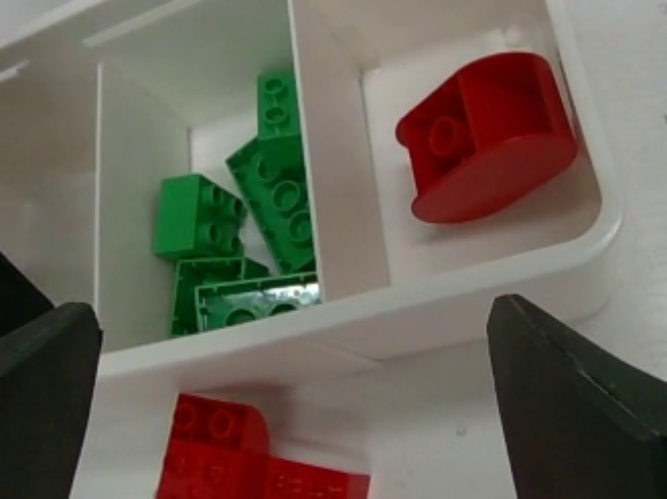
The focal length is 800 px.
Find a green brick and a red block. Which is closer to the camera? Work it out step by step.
Green brick: pixel (201, 218), depth ~ 31.1 cm
Red block: pixel (489, 134), depth ~ 24.6 cm
Compare the depths: 24.6 < 31.1
Closer: red block
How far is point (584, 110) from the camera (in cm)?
19.3
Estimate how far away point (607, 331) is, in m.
0.26
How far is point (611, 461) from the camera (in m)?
0.09
